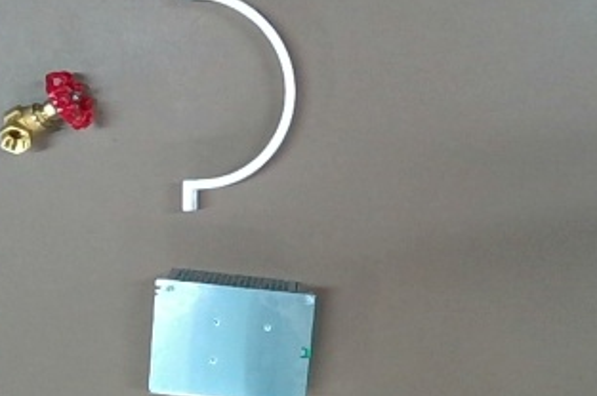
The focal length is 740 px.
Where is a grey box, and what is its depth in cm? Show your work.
Position in the image: (231, 336)
Edge pixels: (152, 330), (312, 346)
Span in the image = √((312 − 152)² + (346 − 330)²) = 161 px
Actual span ≈ 13.1 cm
Distance from the camera = focal length × actual span / span in the image = 740 × 13.1 / 161 = 60.2 cm
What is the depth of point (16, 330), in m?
0.65
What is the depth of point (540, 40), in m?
0.60
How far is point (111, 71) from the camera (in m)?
0.62
